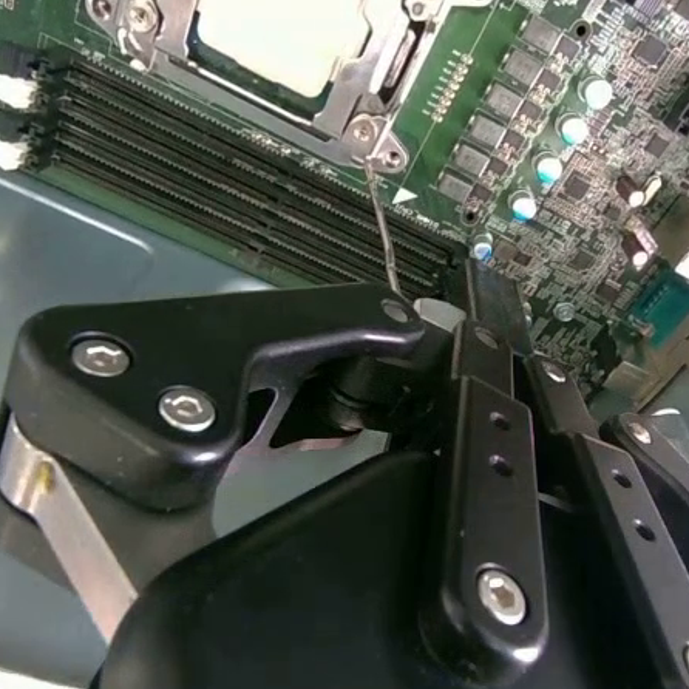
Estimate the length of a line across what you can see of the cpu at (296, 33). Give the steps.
Actual size ≈ 4.8 cm
Opposite edges: (198, 33), (366, 33)
Size in the image = 366 - 198 = 168 px
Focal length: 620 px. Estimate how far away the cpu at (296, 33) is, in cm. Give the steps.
Depth = focal length · actual size / size in the image = 620 · 4.8 / 168 = 17.7 cm
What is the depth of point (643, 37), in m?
0.179
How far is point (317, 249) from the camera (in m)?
0.216
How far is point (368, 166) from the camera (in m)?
0.200
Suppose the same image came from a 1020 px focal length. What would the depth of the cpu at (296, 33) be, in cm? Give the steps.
Depth = focal length · actual size / size in the image = 1020 · 4.8 / 168 = 29.1 cm
